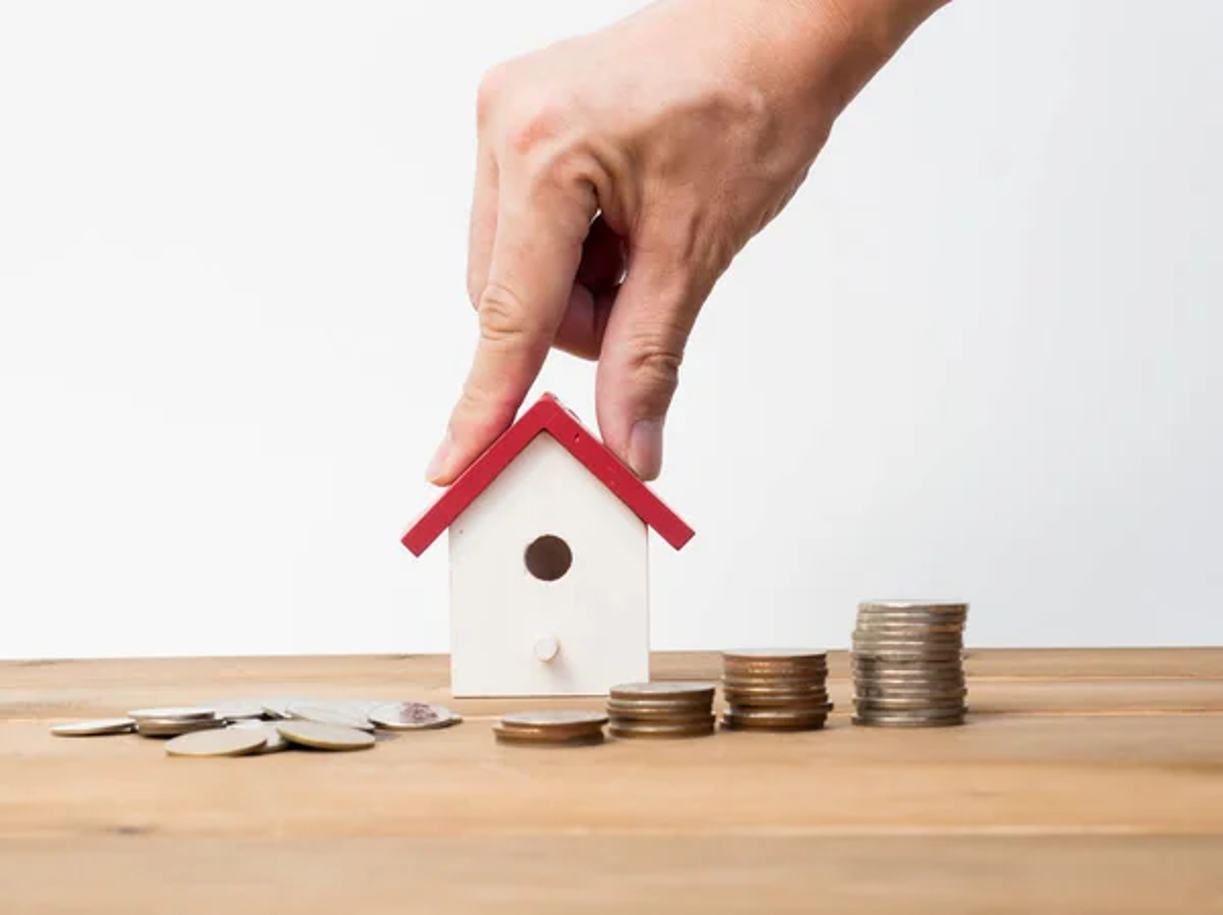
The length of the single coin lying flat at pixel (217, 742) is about 0.8 inches.
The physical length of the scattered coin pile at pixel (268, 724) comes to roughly 3.6 inches.
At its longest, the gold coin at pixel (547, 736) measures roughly 0.9 inches.
